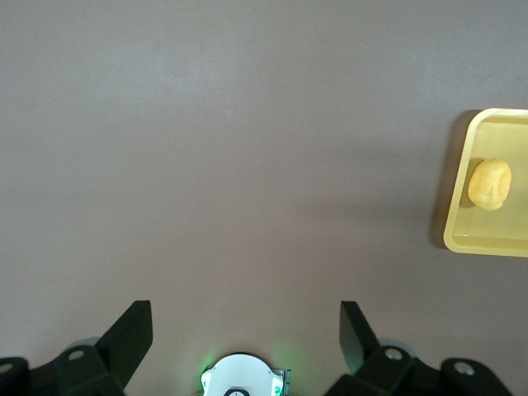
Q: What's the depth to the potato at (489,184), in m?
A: 0.541 m from the camera.
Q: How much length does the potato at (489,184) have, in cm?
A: Roughly 8.9 cm.
